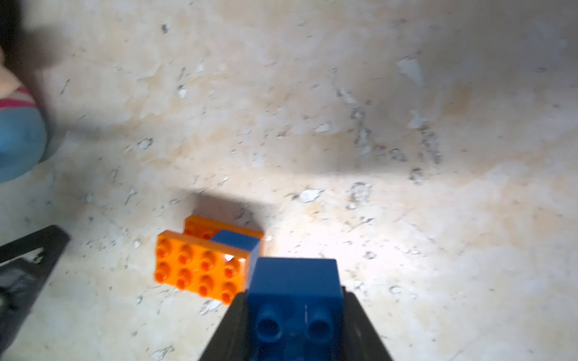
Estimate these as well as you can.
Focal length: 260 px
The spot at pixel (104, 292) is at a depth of 9.6 inches.
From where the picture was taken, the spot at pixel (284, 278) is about 3.7 inches away.
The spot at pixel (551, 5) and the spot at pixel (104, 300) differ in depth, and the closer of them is the spot at pixel (551, 5).
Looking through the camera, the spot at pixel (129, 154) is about 8.3 inches away.
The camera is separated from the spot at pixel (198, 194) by 8.0 inches.
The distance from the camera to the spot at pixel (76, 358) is 10.6 inches.
